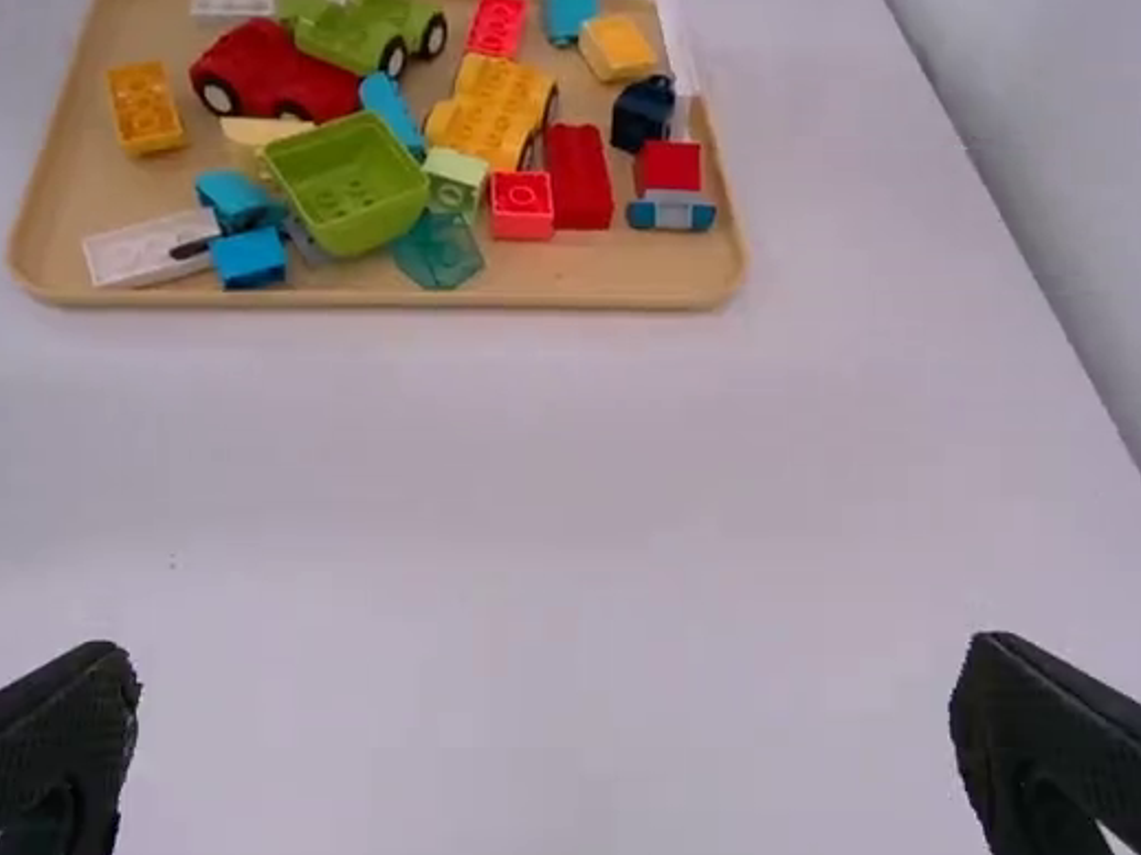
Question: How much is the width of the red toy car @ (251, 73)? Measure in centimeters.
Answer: 8.9

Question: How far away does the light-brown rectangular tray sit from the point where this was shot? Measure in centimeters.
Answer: 45.8

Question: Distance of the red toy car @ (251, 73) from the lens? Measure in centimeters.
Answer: 48.3

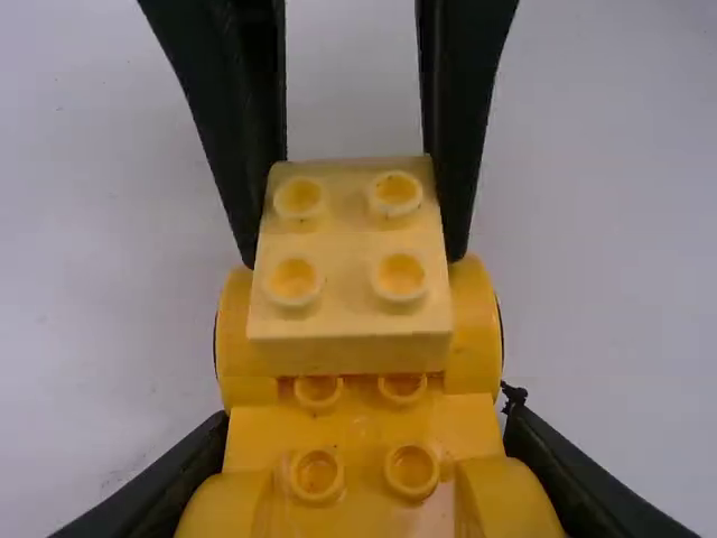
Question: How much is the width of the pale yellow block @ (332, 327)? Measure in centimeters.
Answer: 3.1

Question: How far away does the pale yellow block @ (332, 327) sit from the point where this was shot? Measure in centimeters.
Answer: 6.6

